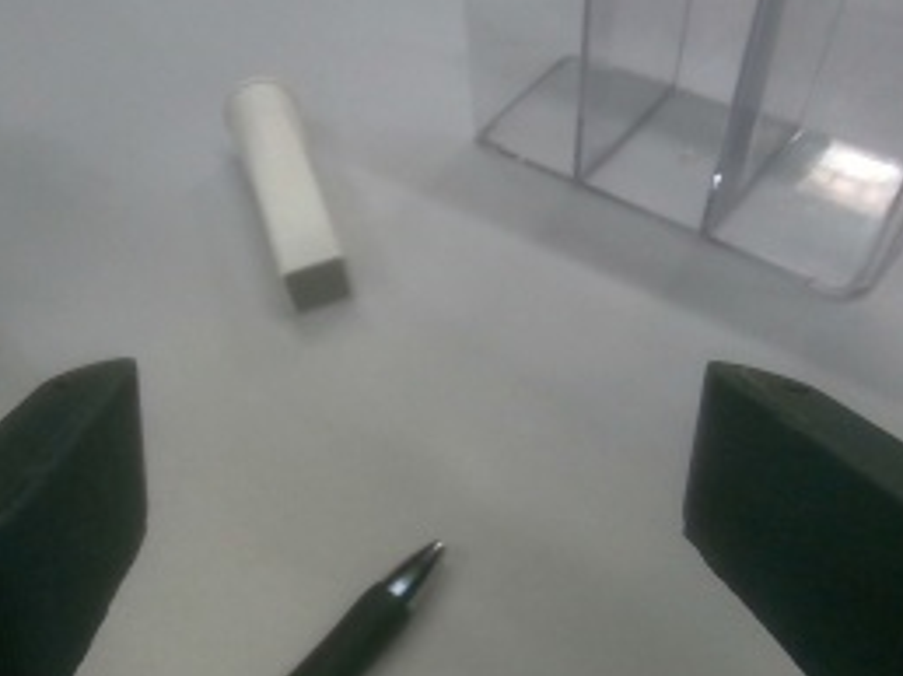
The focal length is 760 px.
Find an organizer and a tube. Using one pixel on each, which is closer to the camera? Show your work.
Organizer: at (764, 89), depth ≈ 17.1 cm
Tube: at (295, 215), depth ≈ 22.2 cm
Depths: 17.1 < 22.2
Closer to the camera: organizer
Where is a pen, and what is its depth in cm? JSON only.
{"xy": [330, 674], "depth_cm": 15.6}
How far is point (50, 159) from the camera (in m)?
0.296
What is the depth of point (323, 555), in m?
0.181
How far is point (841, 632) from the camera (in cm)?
7.2
